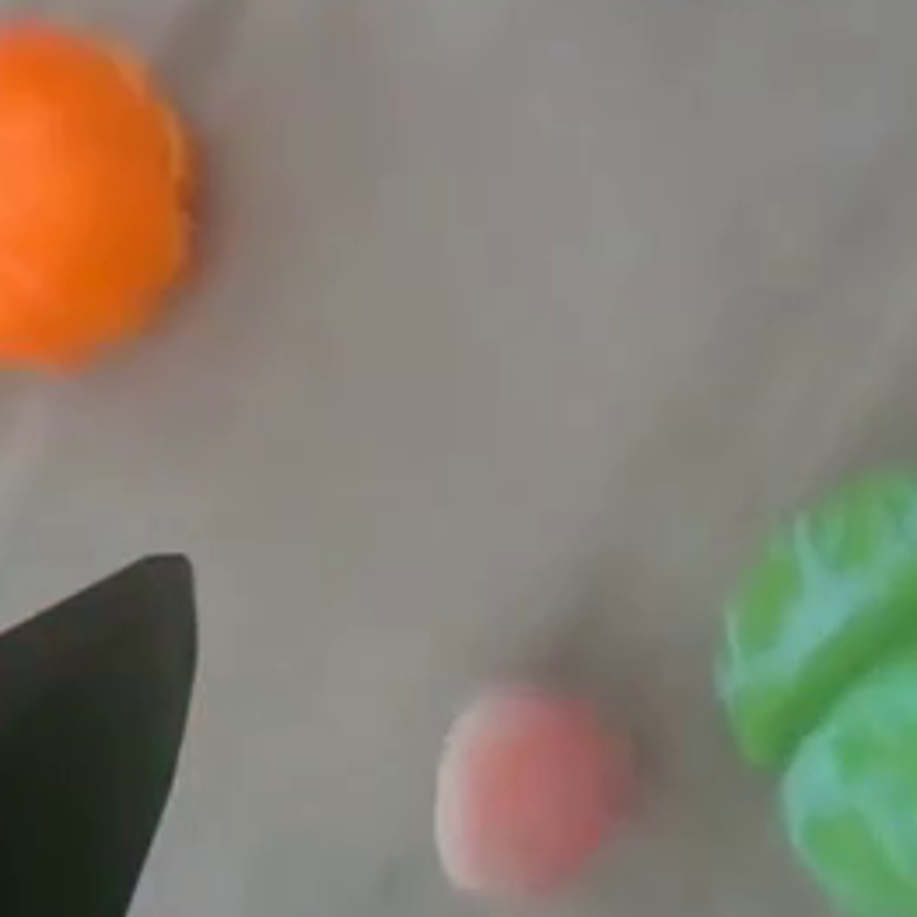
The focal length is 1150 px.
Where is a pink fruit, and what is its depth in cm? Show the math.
Pixel: (537, 778)
Endpoints: (523, 898), (541, 693)
Size in pixels = sqrt((541 - 523)^2 + (898 - 693)^2) = 206 px
Actual size ≈ 2.9 cm
Distance = focal length * actual size / size in pixels = 1150 * 2.9 / 206 = 16.2 cm
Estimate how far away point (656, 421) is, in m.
0.18
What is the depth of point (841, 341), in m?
0.18
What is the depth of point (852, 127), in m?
0.17
